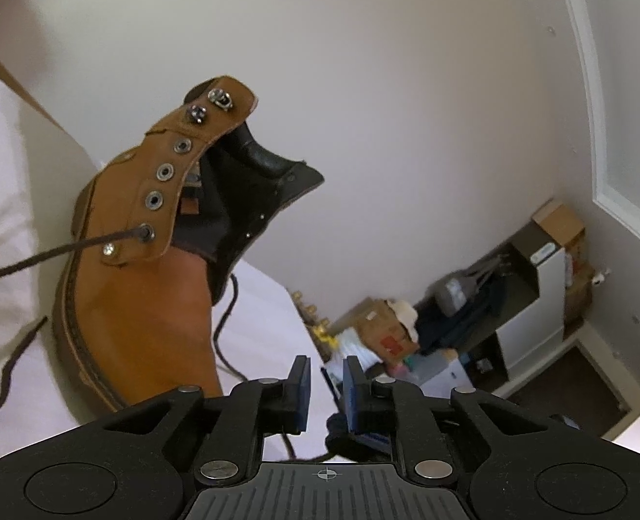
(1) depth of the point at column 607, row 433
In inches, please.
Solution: Approximately 90.9 in
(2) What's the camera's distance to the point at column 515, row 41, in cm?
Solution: Approximately 149.8 cm
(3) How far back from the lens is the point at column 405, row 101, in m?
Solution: Approximately 1.613 m
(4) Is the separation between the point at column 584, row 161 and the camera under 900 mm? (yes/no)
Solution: No
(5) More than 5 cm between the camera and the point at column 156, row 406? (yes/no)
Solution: Yes
